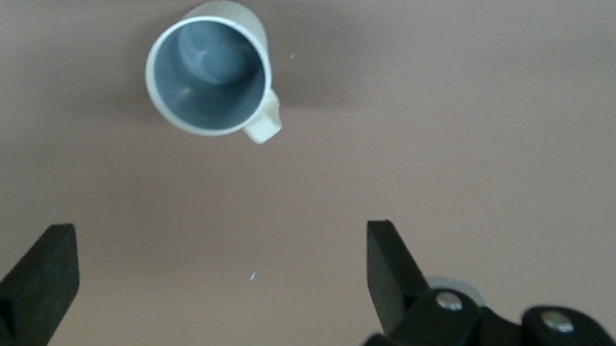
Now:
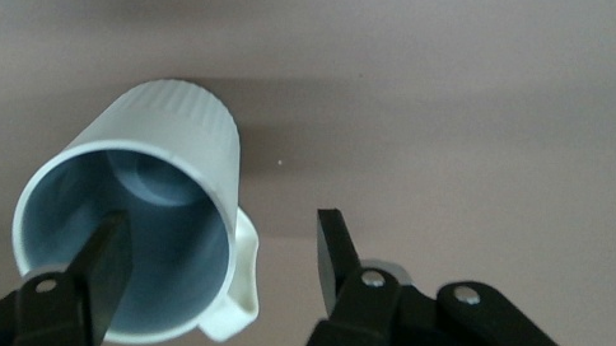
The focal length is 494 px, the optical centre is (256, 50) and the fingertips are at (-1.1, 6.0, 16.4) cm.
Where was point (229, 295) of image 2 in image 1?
[263, 113]
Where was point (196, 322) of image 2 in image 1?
[242, 125]
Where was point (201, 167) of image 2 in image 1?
[253, 33]
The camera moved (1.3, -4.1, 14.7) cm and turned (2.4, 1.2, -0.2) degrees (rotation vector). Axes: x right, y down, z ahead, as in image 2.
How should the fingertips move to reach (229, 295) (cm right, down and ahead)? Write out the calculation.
Match in image 1: (263, 113)
Lens distortion: small
With the camera's turn undone = (263, 113) rotated by (-2.4, -1.2, 0.2) degrees = (252, 134)
Disparity in y = 134 - 295 = -161 px
Pixels from centre = 134 - 50 = 84 px
Depth = (focal length * move down - pixels from centre * move ahead) / disparity = (494 * (-4.1) - 84 * 14.7) / (-161) = (-2025.4 - 1234.8) / (-161) = -3260.2 / (-161) = 20.2 cm
Right of the camera = (x - centre x) * depth / focal length = (229 - 256) * 20.2 / 494 = -1.1 cm
Down from the camera = (y - centre y) * depth / focal length = (295 - 50) * 20.2 / 494 = 10.0 cm
Offset = (right, down, depth) - fingertips = (-1.1, 10.0, 20.2) - (-1.1, 6.0, 16.4) = (0.0, 4.0, 3.8) cm
Between the fingers? no
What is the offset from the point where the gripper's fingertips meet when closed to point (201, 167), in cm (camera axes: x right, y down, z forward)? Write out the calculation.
Match in image 1: (253, 33)
Lens distortion: small
With the camera's turn undone = (253, 33) rotated by (-2.4, -1.2, 0.2) degrees = (243, 54)
Disparity in y = 54 - 167 = -113 px
Pixels from centre = 54 - 50 = 4 px
Depth = (focal length * move down - pixels from centre * move ahead) / disparity = (494 * (-4.1) - 4 * 14.7) / (-113) = (-2025.4 - 58.8) / (-113) = -2084.2 / (-113) = 18.4 cm
Right of the camera = (x - centre x) * depth / focal length = (201 - 256) * 18.4 / 494 = -2.0 cm
Down from the camera = (y - centre y) * depth / focal length = (167 - 50) * 18.4 / 494 = 4.4 cm
Offset = (right, down, depth) - fingertips = (-2.0, 4.4, 18.4) - (-1.1, 6.0, 16.4) = (-0.9, -1.6, 2.0) cm
Between the fingers? no
